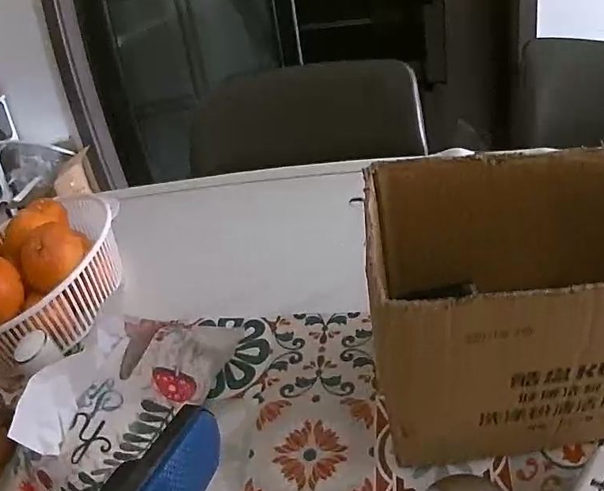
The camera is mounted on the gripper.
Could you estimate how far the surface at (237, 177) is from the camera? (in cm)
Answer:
70.1 centimeters
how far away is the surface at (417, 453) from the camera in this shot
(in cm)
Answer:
27.8 centimeters
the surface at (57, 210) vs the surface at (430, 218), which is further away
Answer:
the surface at (57, 210)
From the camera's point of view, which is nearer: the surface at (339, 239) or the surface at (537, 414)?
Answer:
the surface at (537, 414)
